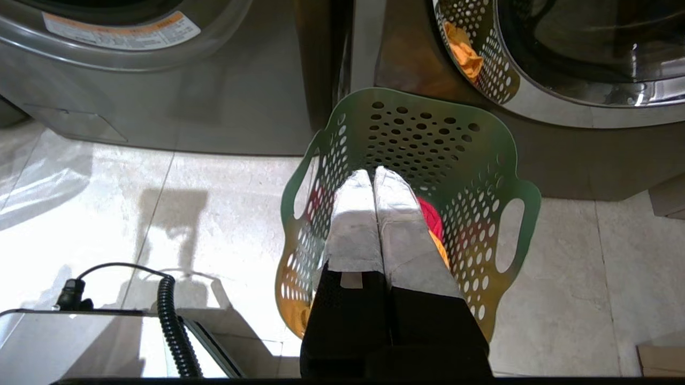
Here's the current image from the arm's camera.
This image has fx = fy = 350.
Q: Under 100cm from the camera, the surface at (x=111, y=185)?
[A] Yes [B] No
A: A
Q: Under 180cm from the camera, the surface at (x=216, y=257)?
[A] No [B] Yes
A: B
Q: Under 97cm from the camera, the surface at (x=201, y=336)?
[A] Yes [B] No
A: A
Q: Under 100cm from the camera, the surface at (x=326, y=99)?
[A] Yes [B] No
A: A
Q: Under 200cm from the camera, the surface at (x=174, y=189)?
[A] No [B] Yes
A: B
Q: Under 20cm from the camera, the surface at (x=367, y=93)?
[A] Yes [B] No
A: B
